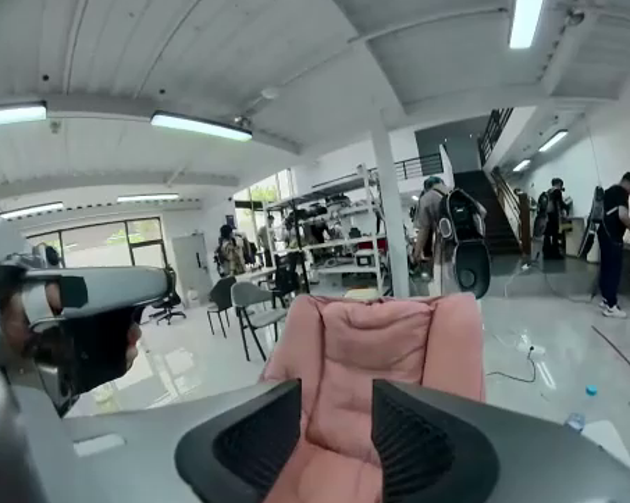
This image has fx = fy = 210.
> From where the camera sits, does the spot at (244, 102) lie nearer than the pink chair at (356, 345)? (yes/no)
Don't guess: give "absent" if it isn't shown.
no
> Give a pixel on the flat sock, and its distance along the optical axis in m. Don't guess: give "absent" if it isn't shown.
absent
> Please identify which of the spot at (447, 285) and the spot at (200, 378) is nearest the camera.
the spot at (447, 285)
